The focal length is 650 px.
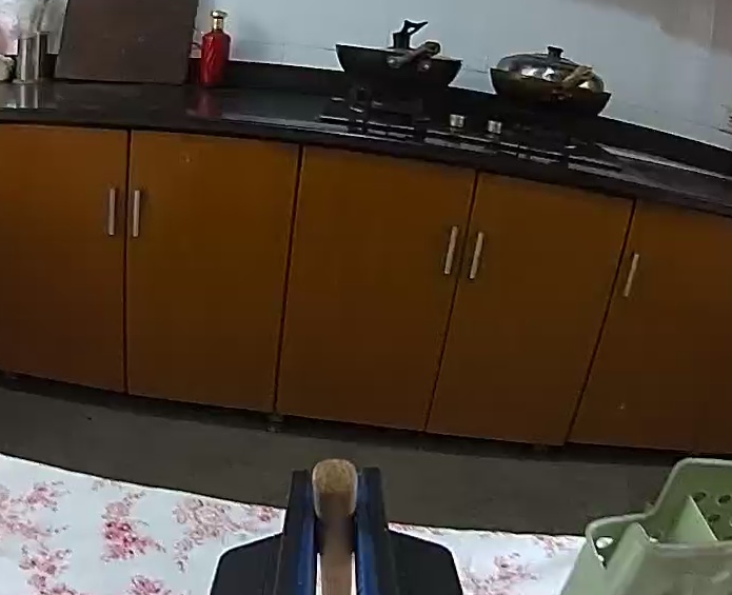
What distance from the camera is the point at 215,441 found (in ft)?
5.05

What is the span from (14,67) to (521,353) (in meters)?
1.69

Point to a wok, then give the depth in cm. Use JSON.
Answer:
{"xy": [399, 65], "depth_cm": 141.6}

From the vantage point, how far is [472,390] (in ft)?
5.14

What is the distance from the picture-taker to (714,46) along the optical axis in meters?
1.77

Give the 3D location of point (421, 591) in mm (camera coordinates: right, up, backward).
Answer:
(8, -39, -81)

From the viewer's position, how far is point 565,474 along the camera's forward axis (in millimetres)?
1610

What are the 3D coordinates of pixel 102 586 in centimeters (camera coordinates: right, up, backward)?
(-15.7, -17.2, -33.9)

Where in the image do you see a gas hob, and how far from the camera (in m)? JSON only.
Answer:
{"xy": [476, 131], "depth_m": 1.498}

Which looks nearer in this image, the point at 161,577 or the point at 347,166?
the point at 161,577

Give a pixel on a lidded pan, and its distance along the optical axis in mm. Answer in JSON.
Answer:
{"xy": [550, 78], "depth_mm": 1475}

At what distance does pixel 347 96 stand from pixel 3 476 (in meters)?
1.44

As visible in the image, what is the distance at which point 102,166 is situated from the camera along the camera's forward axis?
52.99 inches

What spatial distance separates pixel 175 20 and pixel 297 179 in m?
0.76

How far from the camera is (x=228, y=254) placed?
4.687 ft

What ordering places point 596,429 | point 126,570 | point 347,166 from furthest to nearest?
point 596,429, point 347,166, point 126,570

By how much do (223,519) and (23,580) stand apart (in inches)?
5.60

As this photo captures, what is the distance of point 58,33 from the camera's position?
5.638ft

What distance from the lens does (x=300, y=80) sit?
1814 mm

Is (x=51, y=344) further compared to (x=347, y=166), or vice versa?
(x=51, y=344)

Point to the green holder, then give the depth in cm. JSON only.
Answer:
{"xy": [692, 571], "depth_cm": 25.3}
